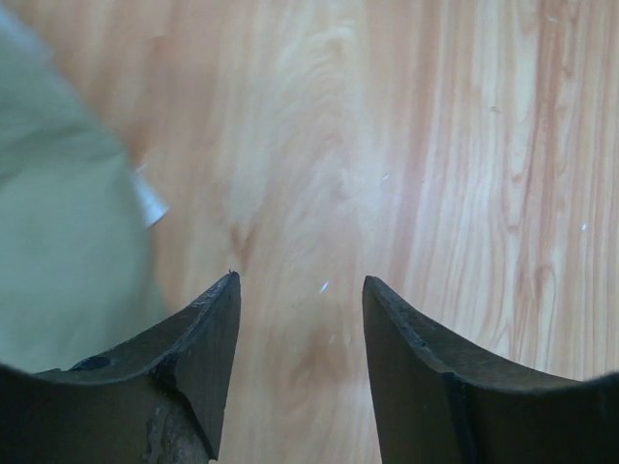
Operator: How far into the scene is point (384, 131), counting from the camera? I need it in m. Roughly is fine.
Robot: 0.21 m
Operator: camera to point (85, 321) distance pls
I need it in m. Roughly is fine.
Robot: 0.20 m
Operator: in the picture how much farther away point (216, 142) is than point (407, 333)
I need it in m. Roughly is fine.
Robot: 0.11 m
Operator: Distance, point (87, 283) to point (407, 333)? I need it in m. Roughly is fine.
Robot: 0.17 m
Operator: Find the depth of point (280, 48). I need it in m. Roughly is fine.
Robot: 0.21 m
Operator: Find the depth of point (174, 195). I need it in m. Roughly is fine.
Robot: 0.20 m
